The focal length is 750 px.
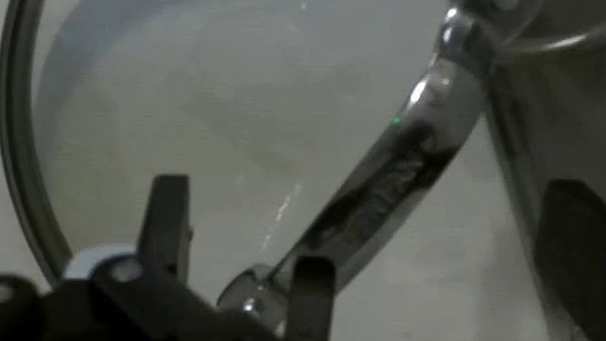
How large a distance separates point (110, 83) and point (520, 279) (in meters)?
0.154

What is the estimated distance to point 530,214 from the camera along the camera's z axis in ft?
0.862

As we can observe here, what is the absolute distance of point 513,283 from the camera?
0.268 meters

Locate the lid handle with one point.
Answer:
[389,174]

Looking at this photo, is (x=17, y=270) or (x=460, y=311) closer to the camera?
(x=17, y=270)

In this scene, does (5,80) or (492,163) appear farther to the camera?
(492,163)

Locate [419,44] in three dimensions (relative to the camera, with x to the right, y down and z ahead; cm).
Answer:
(3.6, -4.0, 24.2)

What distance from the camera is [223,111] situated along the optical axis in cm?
23.7

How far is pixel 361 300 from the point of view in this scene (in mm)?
261

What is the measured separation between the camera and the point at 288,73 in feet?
0.779

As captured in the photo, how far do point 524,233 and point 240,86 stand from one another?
0.110 metres

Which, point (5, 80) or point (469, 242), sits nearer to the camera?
point (5, 80)

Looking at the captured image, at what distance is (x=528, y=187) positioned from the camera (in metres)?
0.260

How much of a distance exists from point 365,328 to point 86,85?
0.125 m

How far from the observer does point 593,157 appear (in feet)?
0.858

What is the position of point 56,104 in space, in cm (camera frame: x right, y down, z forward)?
(-7.7, -2.0, 22.8)

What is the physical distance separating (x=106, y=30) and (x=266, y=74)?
0.169 ft

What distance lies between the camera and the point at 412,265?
0.261m
